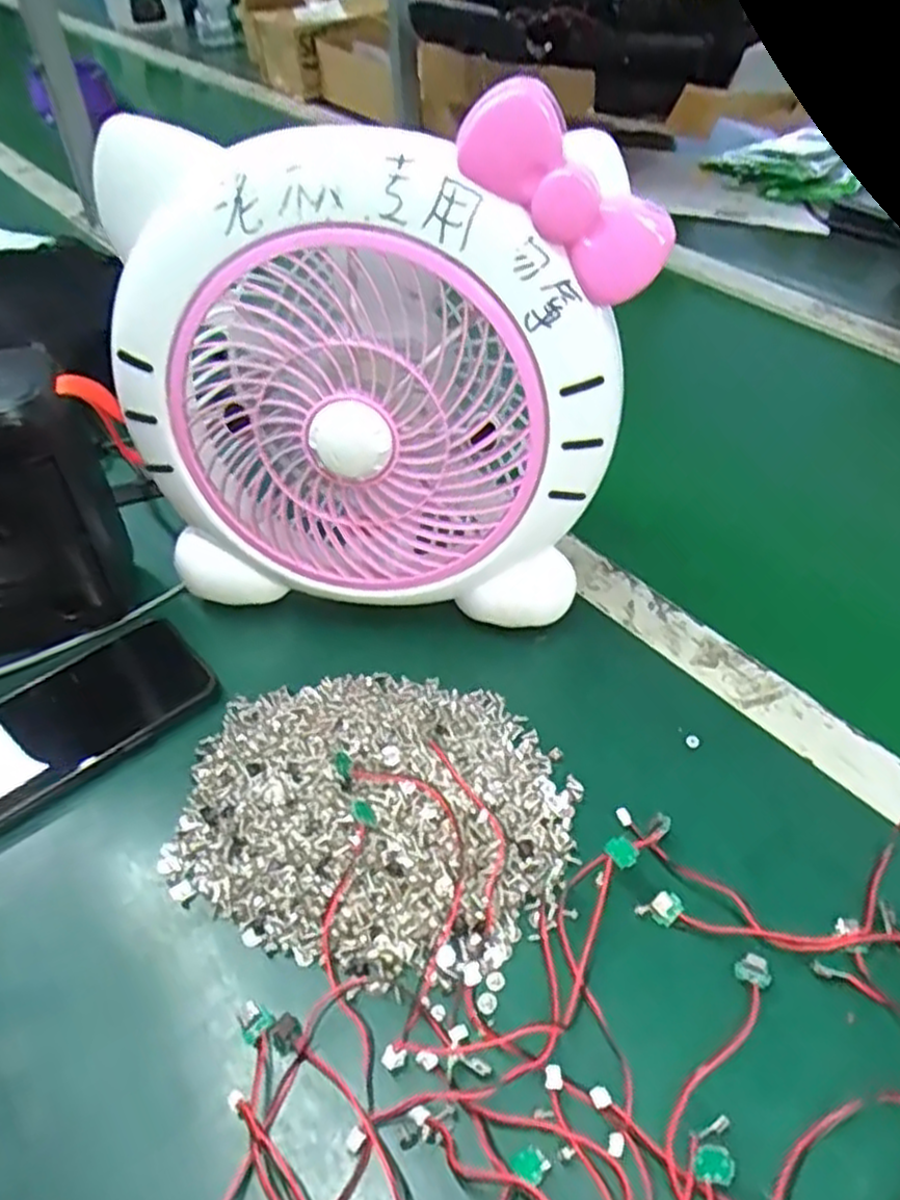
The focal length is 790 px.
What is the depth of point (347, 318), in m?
0.359
